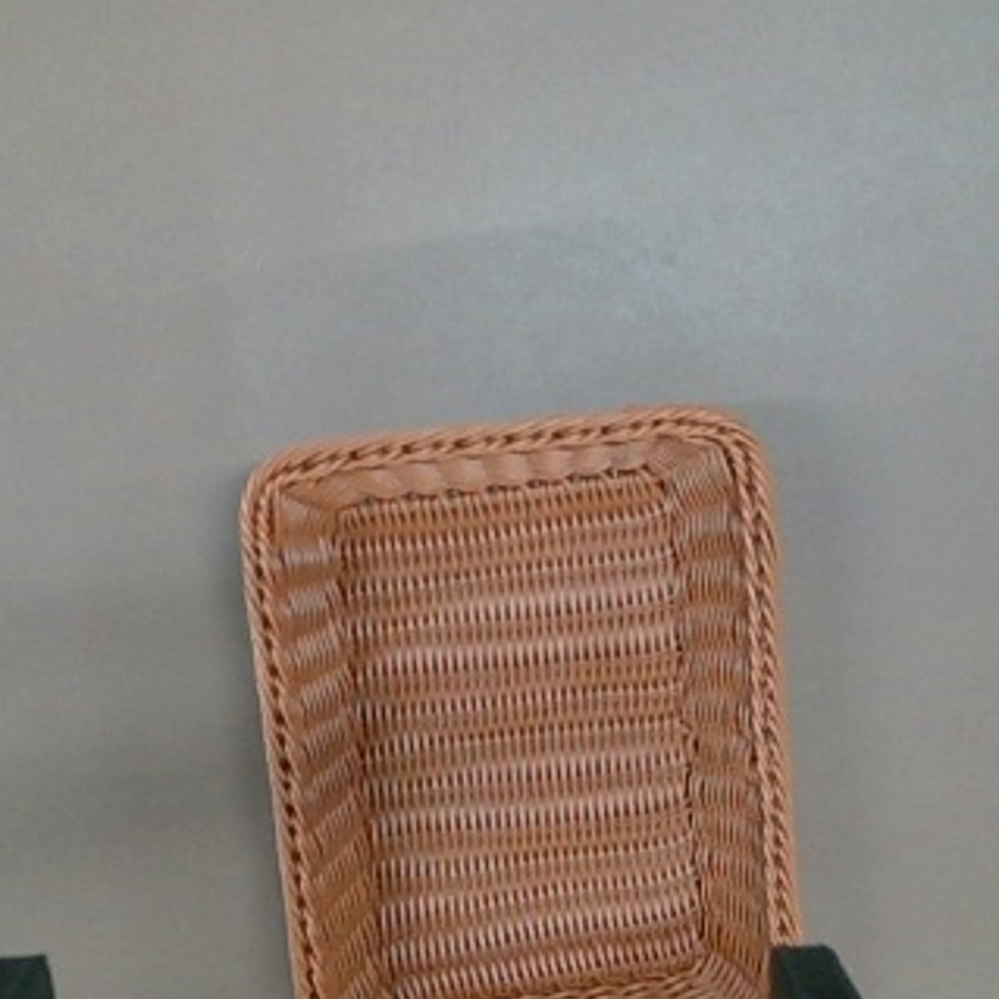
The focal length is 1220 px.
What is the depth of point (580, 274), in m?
0.605
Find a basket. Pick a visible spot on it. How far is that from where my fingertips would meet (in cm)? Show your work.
Where the fingertips would meet: at (416, 972), depth: about 16.4 cm
Basket: at (521, 637), depth: about 62.5 cm
Ahead = object depth - fingertip depth = 62.5 - 16.4 = 46.1 cm
Right of the fingertips: about 2.4 cm
Down from the fingertips: about -0.5 cm
Straight-line distance = sqrt(ahead^2 + right^2 + down^2) = sqrt(46.1^2 + 2.4^2 + (-0.5)^2) = 46.2 cm
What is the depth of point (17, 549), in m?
0.617
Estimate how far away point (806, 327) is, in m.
0.610
